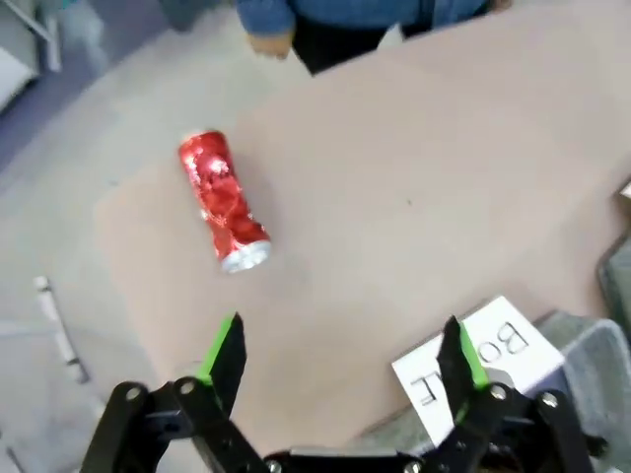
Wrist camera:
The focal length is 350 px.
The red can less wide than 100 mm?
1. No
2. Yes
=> 2
